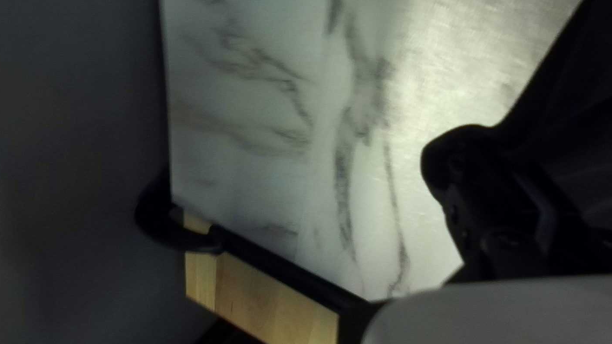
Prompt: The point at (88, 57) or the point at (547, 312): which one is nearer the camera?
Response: point at (547, 312)

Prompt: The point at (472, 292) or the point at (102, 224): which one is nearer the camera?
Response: point at (472, 292)

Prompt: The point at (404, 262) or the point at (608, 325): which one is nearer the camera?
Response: point at (608, 325)

